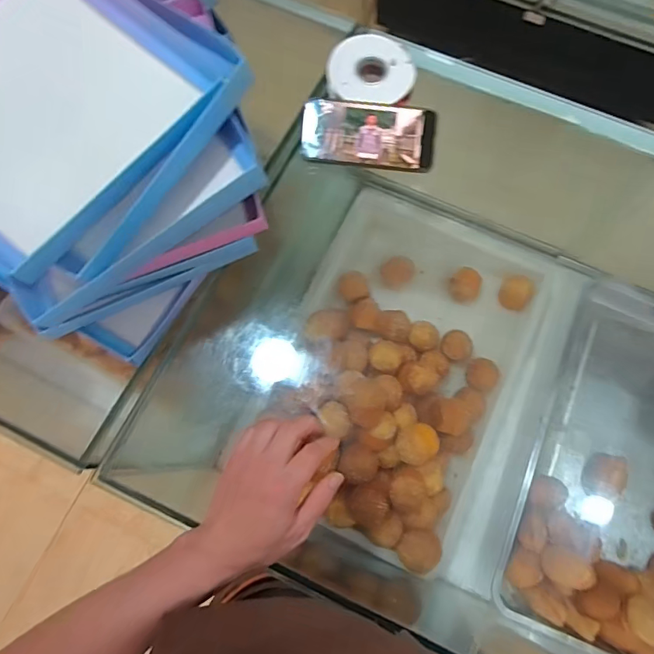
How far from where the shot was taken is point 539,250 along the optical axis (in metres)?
0.841

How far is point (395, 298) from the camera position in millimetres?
845

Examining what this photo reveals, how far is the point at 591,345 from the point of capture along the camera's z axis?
815 millimetres

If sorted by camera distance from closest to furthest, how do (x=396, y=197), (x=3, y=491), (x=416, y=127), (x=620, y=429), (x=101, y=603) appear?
(x=101, y=603)
(x=416, y=127)
(x=620, y=429)
(x=396, y=197)
(x=3, y=491)

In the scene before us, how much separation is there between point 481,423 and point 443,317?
20.9 cm

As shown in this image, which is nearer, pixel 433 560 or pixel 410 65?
pixel 410 65

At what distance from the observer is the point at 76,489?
150.0 cm

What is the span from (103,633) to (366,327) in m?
0.542

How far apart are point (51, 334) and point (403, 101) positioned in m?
0.478

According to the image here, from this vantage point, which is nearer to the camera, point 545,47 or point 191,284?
point 191,284

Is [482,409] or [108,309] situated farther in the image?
[482,409]

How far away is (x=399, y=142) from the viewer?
53.9cm

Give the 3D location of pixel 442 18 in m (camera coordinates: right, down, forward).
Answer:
(0.441, -1.154, 1.636)

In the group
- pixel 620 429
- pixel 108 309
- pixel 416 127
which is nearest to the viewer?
pixel 108 309

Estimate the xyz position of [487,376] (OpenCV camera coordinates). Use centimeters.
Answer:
(28.5, 8.4, 76.7)

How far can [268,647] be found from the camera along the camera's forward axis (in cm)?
30.3

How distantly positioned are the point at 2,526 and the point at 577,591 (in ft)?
5.169

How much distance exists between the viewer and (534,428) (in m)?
0.764

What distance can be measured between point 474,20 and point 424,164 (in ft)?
4.852

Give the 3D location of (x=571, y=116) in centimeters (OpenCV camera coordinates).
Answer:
(31.8, -27.2, 55.0)

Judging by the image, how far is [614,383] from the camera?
0.766 meters

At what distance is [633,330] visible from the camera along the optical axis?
2.593ft

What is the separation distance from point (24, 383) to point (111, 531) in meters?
0.646
